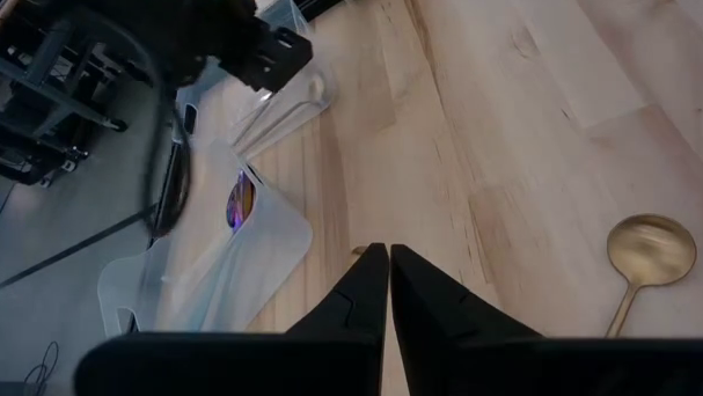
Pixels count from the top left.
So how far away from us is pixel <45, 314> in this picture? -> 248cm.
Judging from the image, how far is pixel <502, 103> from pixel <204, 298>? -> 36cm.
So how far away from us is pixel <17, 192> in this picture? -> 400cm.
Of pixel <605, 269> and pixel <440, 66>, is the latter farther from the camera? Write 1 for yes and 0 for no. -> 1
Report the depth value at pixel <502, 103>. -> 32cm.
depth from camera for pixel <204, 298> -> 41cm.
